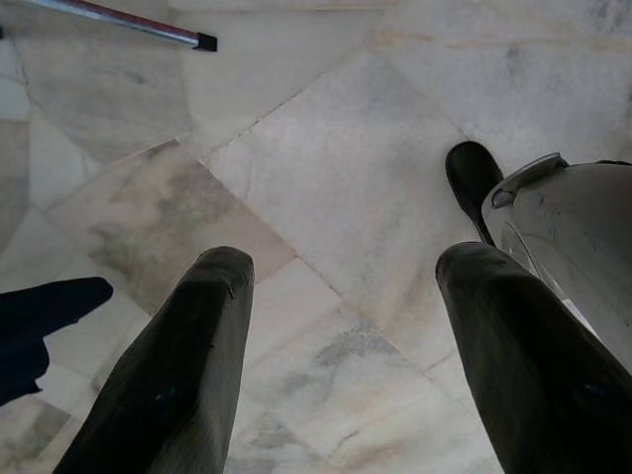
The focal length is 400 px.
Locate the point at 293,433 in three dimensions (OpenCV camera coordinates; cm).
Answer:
(-5.2, 37.9, 77.0)

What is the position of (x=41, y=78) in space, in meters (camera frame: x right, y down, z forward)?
(-0.479, -0.272, 0.684)

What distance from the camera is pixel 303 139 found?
0.62m

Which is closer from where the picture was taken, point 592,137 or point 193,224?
point 592,137

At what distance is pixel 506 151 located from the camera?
0.58 meters

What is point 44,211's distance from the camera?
2.491ft

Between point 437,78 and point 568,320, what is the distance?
57.8 centimetres

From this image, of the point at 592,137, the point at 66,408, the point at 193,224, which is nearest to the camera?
the point at 592,137

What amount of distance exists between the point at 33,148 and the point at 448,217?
74.2 centimetres

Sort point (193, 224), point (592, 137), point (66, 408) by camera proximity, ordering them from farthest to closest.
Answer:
point (66, 408)
point (193, 224)
point (592, 137)

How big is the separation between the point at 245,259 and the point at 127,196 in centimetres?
69.3

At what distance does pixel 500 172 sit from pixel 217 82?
1.472 ft

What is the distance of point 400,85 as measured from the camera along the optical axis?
1.915 feet

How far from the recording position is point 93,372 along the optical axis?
838 mm

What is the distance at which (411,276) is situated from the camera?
648mm

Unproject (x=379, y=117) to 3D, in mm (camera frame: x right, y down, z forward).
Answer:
(88, -179, 598)

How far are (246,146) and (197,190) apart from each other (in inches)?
4.53

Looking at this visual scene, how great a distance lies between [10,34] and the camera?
2.217ft

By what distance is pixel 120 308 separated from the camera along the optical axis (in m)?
0.78

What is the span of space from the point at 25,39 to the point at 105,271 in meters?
0.42

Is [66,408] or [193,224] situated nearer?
[193,224]

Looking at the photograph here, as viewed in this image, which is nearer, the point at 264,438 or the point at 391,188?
the point at 391,188

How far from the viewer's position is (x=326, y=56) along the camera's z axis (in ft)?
1.94
